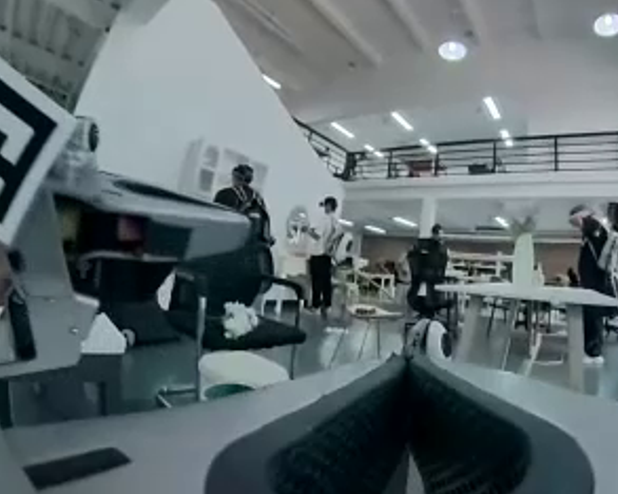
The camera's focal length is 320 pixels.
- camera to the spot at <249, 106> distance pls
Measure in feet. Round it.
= 13
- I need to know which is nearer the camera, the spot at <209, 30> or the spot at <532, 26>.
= spot at <209, 30>
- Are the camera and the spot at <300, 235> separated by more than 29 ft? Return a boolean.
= False
